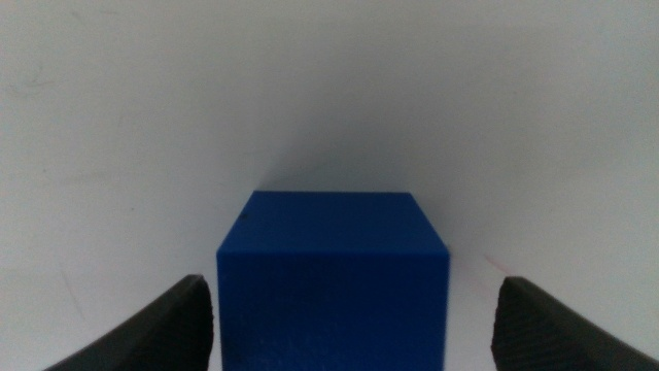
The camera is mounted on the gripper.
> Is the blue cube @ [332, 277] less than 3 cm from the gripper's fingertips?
Yes
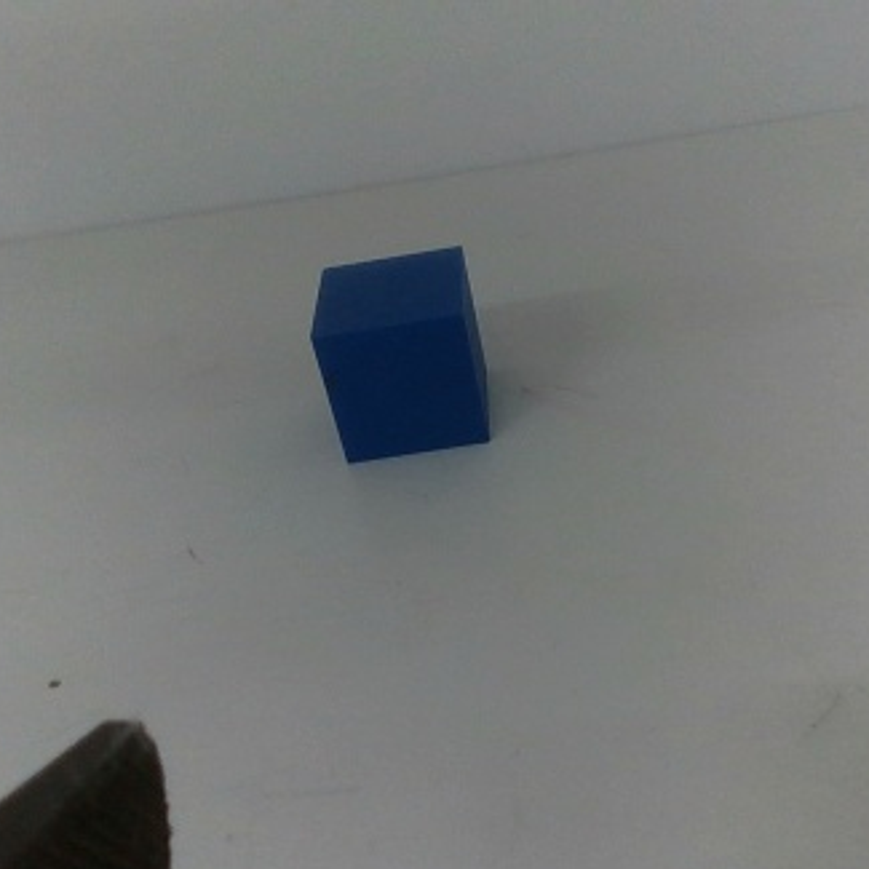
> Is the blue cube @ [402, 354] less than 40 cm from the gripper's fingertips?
Yes
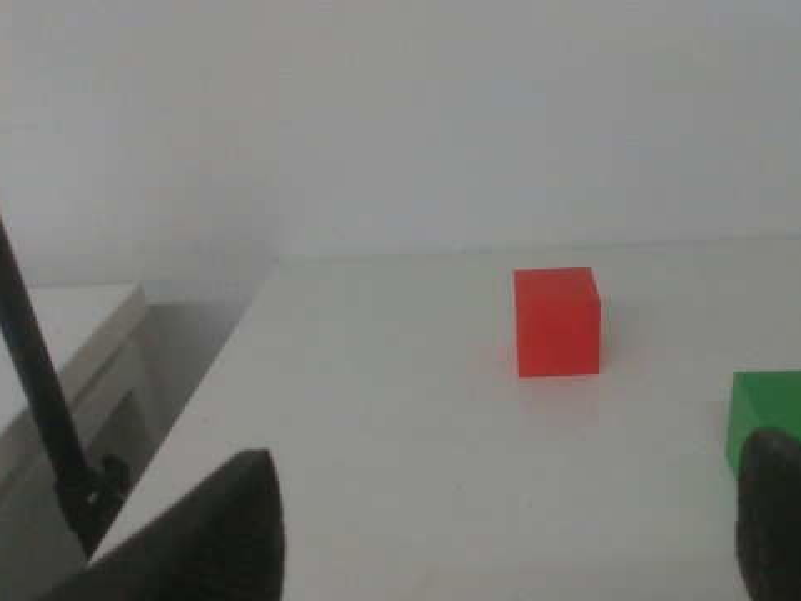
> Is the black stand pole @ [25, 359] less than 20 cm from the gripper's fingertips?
No
